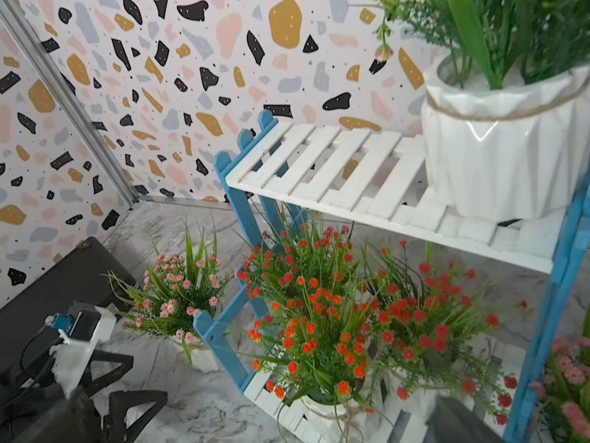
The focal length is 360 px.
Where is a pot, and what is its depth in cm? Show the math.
Pixel: (503, 140)
Edges: (504, 220), (510, 73)
Apparent size = sqrt((510 - 504)**2 + (220 - 73)**2) = 147 px
True size ~ 8.3 cm
Distance = focal length * true size / apparent size = 360 * 8.3 / 147 = 20.3 cm
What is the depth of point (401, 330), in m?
0.327
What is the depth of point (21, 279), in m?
0.795
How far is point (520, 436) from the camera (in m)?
0.246
